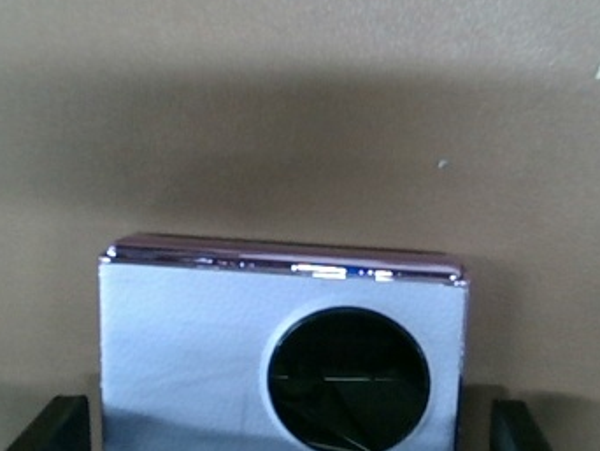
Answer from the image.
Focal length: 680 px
Next, the distance between the spot at (571, 371) and the spot at (532, 297). (Unit: centimetres) 1.9
Not the pixel distance, the real one: how far is the spot at (383, 120) from the spot at (321, 46)? (Unit: centimetres) 2.0
distance the spot at (95, 111) and the spot at (20, 367)
(Unit: centimetres) 6.4
Quick one: depth of the spot at (571, 371)? (Unit: centimetres) 14.9
What's the depth of the spot at (383, 120) in this frame? (Unit: centimetres) 14.0
what is distance of the spot at (321, 46) to the camera
(Unit: centimetres) 13.7
distance from camera to the spot at (95, 111)? (Unit: centimetres) 14.7
